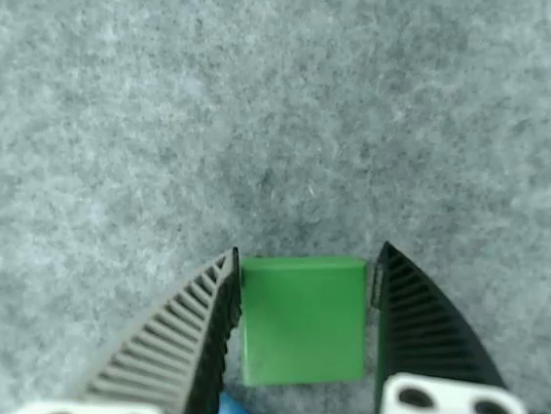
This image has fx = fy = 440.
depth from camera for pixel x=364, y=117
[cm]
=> 13.2 cm
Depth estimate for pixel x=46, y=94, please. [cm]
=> 12.2 cm
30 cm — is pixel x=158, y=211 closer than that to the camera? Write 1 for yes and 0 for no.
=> 1
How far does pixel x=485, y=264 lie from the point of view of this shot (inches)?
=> 5.7 in
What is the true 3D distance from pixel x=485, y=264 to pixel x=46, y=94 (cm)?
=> 14.1 cm
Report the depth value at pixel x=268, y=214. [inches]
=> 5.2 in
